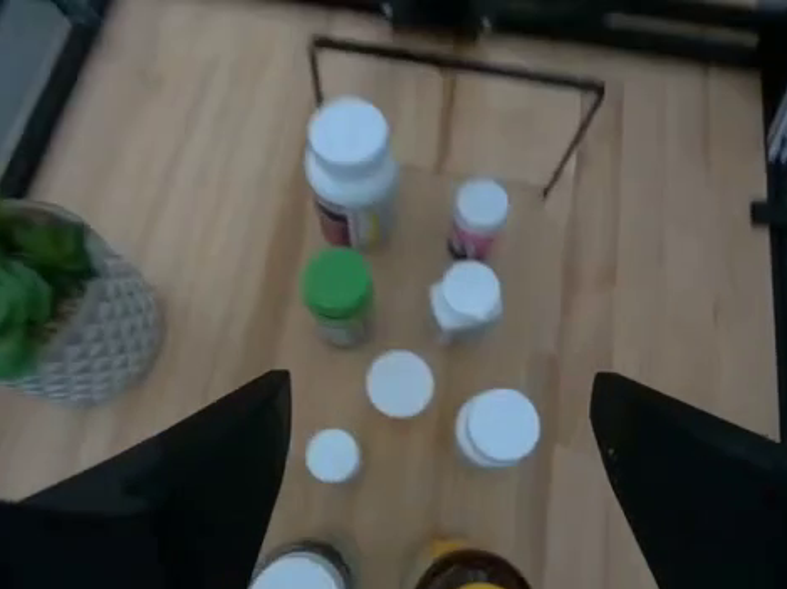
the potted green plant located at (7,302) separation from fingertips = 34 centimetres
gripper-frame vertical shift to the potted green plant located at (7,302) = 6 centimetres down
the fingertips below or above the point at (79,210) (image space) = below
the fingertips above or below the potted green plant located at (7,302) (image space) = below
